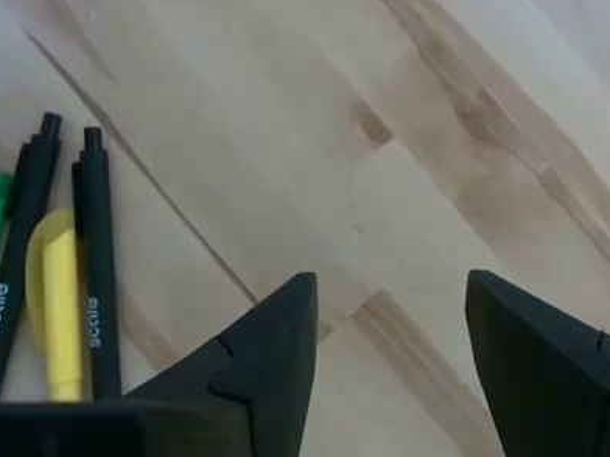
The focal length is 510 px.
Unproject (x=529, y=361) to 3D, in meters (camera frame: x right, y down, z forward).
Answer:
(0.035, 0.021, 0.076)

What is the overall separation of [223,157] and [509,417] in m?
0.152

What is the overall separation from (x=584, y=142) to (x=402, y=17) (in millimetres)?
95

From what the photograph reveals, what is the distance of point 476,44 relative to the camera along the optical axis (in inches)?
8.28

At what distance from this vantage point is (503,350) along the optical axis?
86mm

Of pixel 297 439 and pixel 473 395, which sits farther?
pixel 473 395

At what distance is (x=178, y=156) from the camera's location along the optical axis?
8.14 inches

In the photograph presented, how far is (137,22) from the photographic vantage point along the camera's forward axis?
0.689 ft

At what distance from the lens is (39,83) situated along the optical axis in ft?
0.683

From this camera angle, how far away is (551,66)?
8.27 inches

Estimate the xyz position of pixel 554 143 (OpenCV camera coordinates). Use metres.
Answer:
(0.107, -0.036, 0.208)

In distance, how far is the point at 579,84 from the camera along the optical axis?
0.688 ft

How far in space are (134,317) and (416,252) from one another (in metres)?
0.113

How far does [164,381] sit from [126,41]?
181 millimetres

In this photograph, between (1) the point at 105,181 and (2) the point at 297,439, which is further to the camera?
(1) the point at 105,181

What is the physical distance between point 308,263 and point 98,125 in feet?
0.325

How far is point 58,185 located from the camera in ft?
0.675

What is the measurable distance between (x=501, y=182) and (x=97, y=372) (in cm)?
17.4

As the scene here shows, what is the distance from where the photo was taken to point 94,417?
0.118 ft

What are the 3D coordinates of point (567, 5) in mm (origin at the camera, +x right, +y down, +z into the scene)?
(116, -99, 212)
